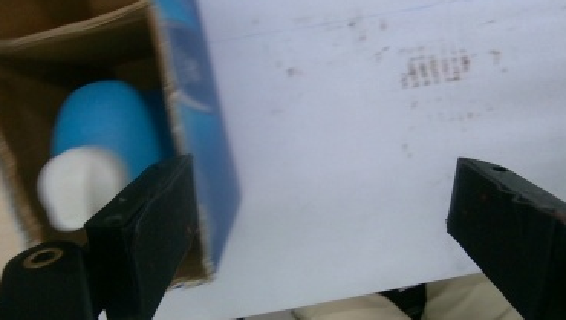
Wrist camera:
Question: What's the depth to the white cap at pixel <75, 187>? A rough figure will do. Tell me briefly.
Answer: 0.15 m or so.

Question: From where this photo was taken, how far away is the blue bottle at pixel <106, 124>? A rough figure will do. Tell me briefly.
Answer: Estimated at 0.17 m.

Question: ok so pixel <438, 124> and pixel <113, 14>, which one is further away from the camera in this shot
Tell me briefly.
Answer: Probably pixel <438, 124>.

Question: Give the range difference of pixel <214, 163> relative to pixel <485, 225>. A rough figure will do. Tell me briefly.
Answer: Approximately 0.17 m.

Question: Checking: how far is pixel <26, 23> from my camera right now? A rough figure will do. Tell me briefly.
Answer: Approximately 0.21 m.

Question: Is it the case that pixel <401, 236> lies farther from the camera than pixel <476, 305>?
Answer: no

